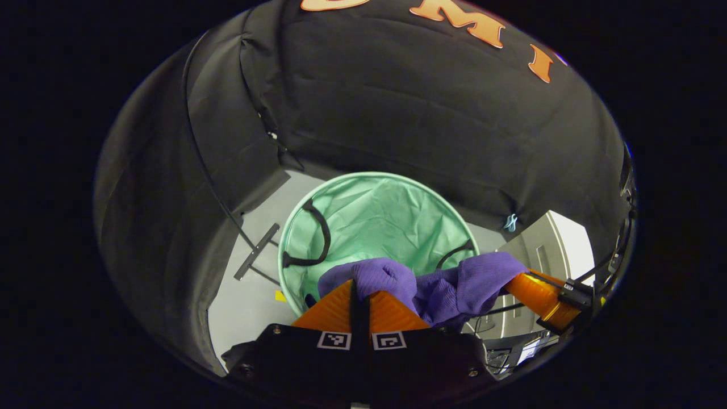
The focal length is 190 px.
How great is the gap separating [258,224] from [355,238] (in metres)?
0.468

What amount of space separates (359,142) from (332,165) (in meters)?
0.209

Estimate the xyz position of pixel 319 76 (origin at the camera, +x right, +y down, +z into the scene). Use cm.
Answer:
(-15.8, -53.0, 47.9)

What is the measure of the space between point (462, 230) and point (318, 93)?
2.285 feet

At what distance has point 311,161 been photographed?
863 millimetres

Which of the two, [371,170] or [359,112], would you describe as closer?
[359,112]

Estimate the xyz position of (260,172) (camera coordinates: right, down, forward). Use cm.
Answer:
(-49.6, -18.6, 76.3)

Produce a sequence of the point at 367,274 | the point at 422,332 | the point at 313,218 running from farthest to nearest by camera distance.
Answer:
the point at 313,218, the point at 367,274, the point at 422,332

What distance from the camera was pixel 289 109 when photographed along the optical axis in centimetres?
62.0

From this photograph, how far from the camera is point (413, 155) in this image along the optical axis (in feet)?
2.416

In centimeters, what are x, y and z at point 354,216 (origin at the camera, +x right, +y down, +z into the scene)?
(-2.2, 2.7, 43.5)

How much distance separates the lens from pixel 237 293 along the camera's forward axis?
48.7 cm

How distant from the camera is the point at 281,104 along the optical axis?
0.595 meters

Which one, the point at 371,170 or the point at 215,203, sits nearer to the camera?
the point at 215,203

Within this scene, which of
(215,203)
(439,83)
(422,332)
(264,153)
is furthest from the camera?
(264,153)

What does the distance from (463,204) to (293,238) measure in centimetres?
90.0

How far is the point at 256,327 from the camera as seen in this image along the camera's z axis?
42.1 cm

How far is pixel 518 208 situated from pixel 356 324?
3.411 feet

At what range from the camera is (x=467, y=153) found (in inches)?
25.88

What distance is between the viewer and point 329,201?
358 mm

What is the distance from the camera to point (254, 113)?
1.924ft

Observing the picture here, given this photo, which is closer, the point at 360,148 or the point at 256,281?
the point at 256,281

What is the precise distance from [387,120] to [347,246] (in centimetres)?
53.3
